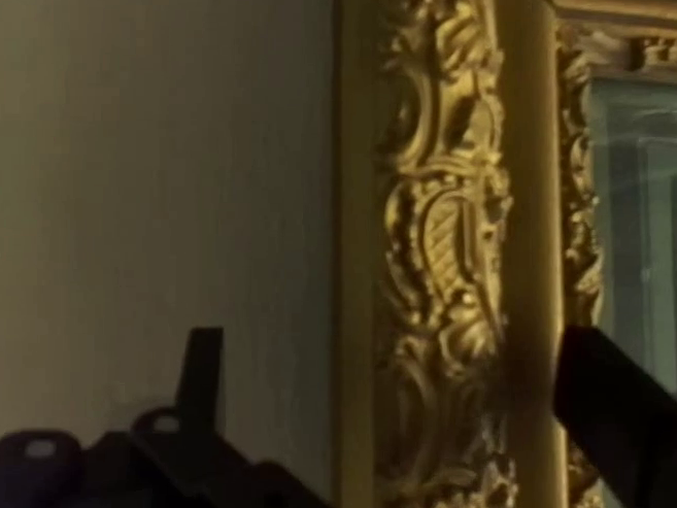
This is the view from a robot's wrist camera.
> What is the true 3D distance from the bare wall at x=149, y=148 to pixel x=554, y=356? Answer in metres.
I'd say 0.107 m.
> how far is pixel x=466, y=109 from pixel x=140, y=206 in real life
Answer in metres.
Just about 0.082 m.
> Which is nearer to us in this shot, pixel x=459, y=177 or the bare wall at x=149, y=148?
Pixel x=459, y=177 is in front.
> Does pixel x=554, y=356 fall at a range of less than 0.3 m from the camera? (yes/no)
Yes.
> Please report the distance between the lens and pixel x=41, y=2. Answer in metres.
It's about 0.180 m away.
